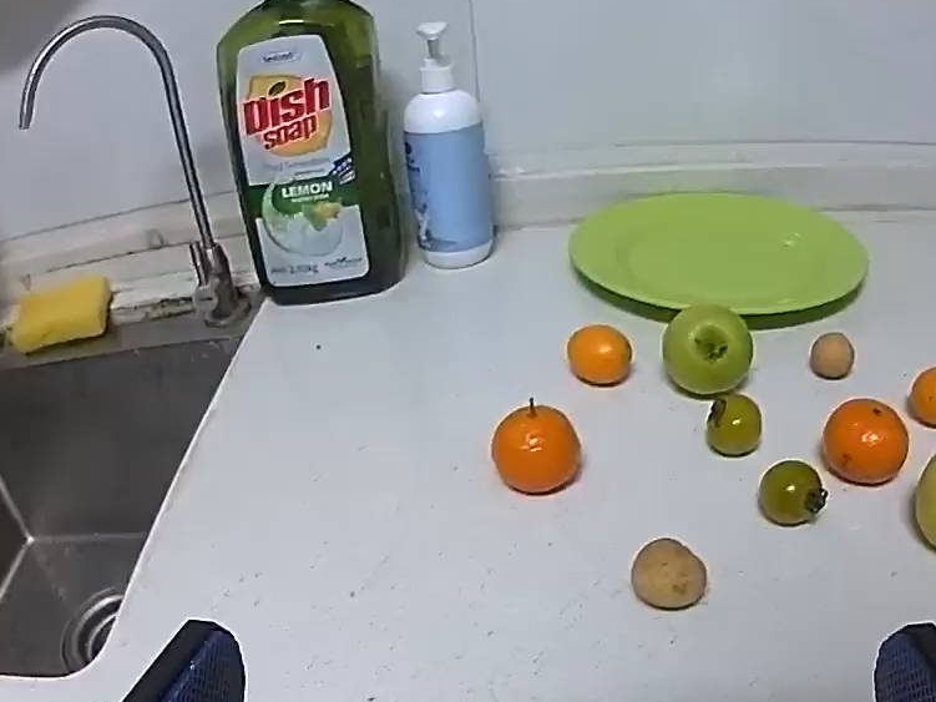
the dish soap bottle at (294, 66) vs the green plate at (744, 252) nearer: dish soap bottle
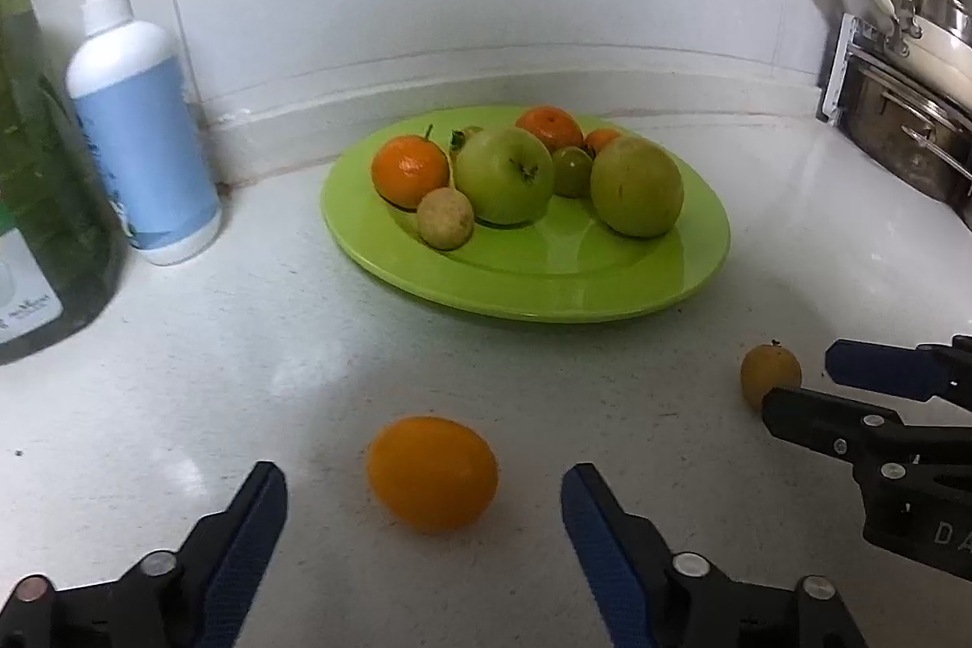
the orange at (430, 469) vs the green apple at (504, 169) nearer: orange
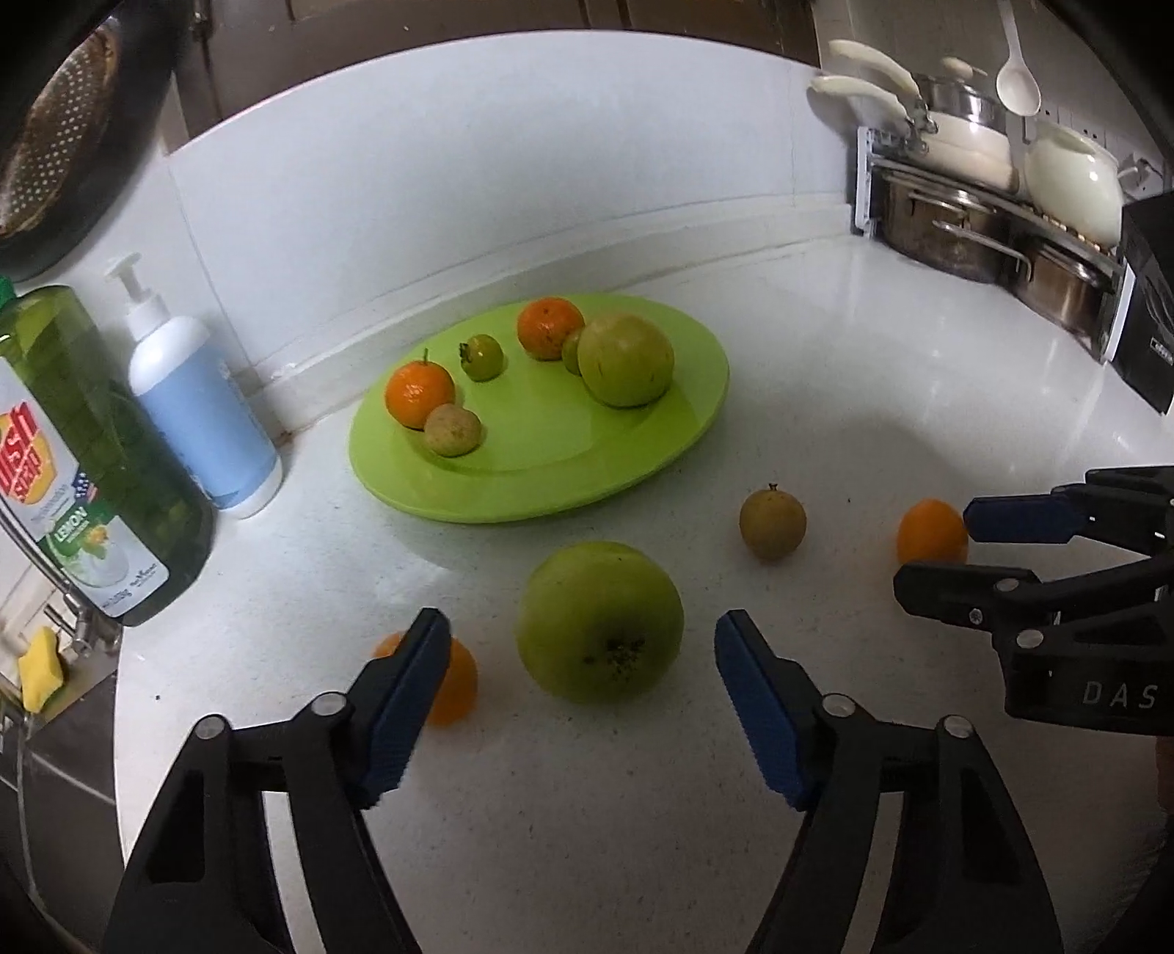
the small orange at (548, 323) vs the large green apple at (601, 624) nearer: large green apple
